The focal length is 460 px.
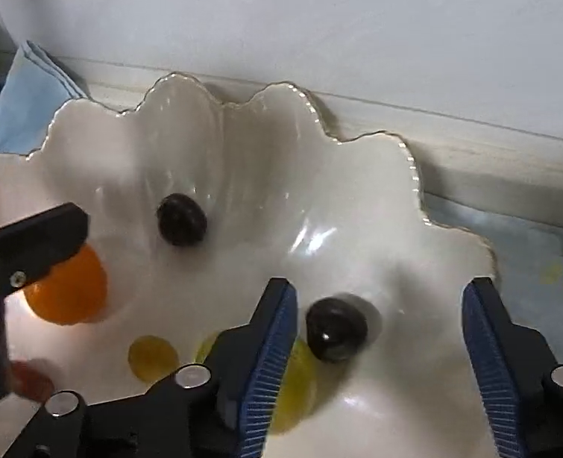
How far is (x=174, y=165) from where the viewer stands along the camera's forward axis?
24.2cm

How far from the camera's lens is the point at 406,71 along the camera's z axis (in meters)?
0.19

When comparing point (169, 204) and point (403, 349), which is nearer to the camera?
point (403, 349)

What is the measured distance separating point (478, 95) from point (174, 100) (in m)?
0.15

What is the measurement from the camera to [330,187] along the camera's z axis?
0.679ft

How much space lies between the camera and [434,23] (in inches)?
6.57

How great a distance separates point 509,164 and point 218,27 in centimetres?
16.0

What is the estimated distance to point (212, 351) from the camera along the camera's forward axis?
96mm

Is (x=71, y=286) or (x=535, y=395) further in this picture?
(x=71, y=286)

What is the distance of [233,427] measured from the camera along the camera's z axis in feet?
0.26

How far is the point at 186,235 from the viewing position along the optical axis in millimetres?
235

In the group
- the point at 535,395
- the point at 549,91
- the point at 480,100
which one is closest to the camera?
the point at 535,395

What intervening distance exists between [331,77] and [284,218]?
7.3 cm

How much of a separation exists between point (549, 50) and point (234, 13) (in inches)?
5.70

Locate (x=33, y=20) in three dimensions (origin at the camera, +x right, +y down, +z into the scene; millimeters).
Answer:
(-178, -131, 260)

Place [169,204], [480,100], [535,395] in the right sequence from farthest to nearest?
[169,204]
[480,100]
[535,395]

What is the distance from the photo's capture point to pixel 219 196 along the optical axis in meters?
0.24

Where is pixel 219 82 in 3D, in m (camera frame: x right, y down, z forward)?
(-0.036, -0.079, 0.243)

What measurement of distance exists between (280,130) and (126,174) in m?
0.09

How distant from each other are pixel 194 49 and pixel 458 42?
138 millimetres

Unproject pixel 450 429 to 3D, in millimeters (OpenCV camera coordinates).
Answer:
(54, 71, 140)

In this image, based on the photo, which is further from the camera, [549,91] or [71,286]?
[71,286]

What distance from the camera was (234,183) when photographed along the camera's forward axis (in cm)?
23.6
